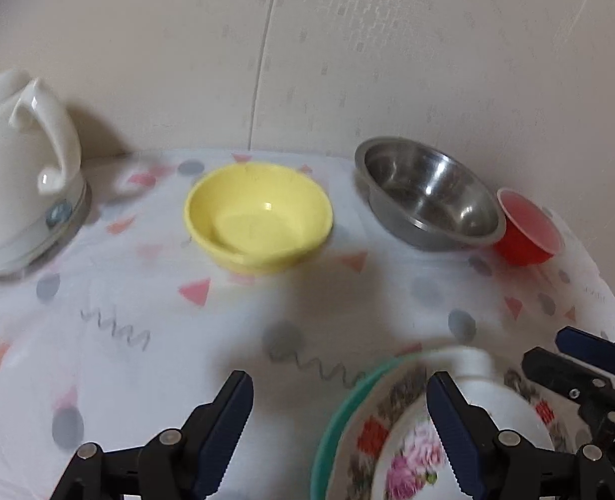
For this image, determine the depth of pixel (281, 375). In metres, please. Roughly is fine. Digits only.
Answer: 0.20
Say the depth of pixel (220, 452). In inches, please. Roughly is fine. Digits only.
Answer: 3
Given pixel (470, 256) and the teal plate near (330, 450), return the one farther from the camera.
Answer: pixel (470, 256)
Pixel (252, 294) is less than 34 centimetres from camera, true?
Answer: yes
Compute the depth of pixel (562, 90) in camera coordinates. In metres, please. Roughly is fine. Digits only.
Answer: 0.33
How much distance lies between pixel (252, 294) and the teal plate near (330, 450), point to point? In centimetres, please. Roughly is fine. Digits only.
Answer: 13
